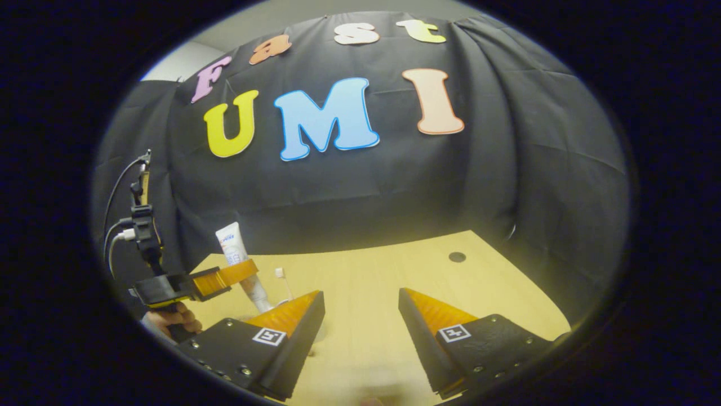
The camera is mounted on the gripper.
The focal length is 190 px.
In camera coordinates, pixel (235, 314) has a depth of 0.299 metres.
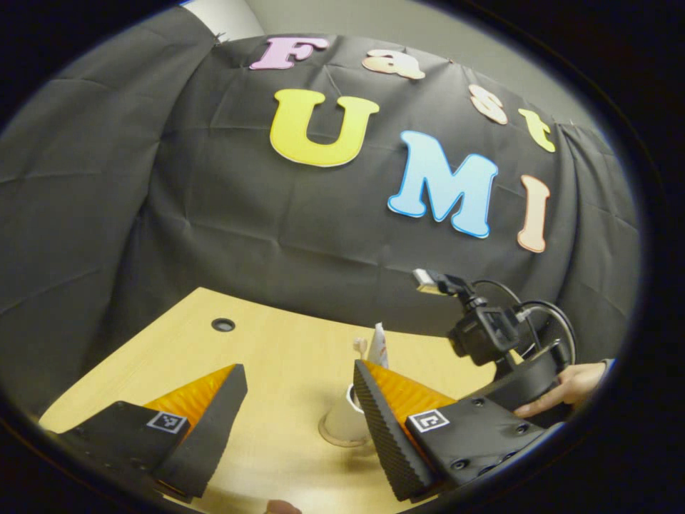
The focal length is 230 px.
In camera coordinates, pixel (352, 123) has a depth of 0.711 metres.
